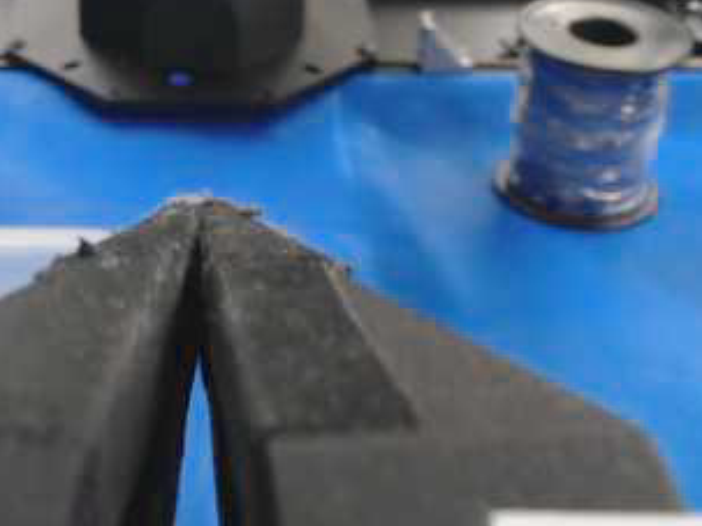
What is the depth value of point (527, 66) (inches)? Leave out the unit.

27.0

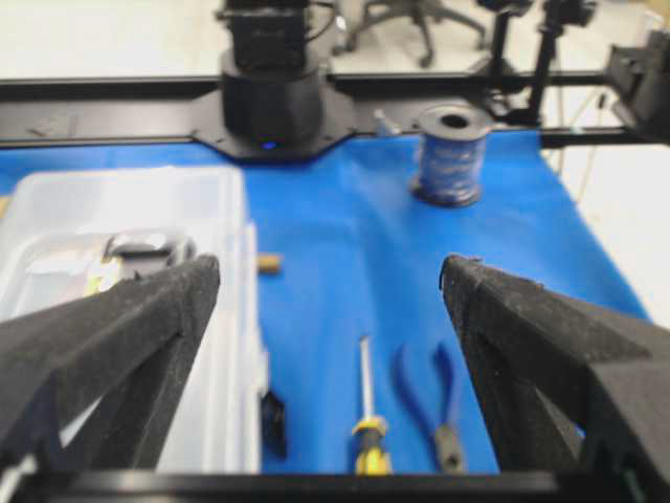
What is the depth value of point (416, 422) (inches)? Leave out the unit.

19.8

